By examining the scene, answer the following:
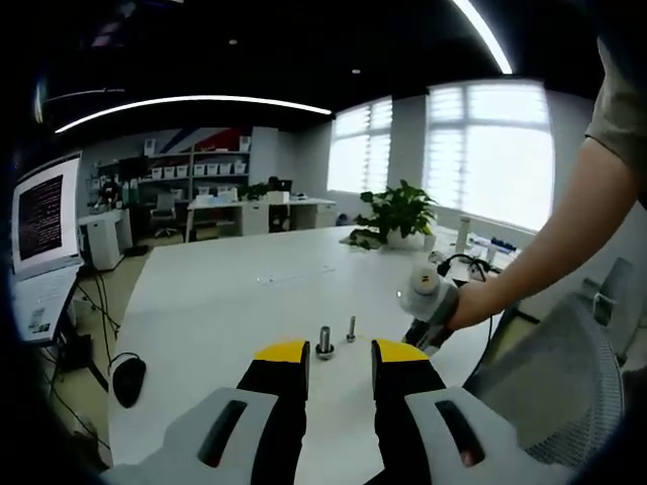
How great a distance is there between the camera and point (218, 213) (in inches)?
174.60

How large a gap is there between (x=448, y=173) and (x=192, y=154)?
5.67 meters

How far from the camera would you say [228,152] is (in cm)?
473.3

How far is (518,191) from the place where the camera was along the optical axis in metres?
1.64

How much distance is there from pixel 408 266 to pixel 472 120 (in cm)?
234.6

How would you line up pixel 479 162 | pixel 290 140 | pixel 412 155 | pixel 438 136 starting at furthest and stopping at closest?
1. pixel 290 140
2. pixel 412 155
3. pixel 438 136
4. pixel 479 162

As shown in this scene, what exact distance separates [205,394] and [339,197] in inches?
174.71

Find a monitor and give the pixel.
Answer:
(45, 213)

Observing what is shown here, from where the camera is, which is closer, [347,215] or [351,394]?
[351,394]

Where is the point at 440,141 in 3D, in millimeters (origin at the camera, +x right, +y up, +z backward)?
(1333, 1380, -2351)

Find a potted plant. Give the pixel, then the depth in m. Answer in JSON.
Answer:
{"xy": [399, 213], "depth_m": 1.043}

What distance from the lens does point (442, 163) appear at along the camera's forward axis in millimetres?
2389

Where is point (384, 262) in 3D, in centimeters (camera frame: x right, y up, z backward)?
(19.7, -6.8, -91.3)

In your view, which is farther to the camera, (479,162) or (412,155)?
(412,155)

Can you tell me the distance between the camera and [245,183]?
5188 mm

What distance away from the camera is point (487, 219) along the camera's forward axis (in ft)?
6.51

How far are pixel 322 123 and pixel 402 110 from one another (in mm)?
2709

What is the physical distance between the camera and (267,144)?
17.548 ft

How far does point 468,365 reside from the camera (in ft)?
1.09
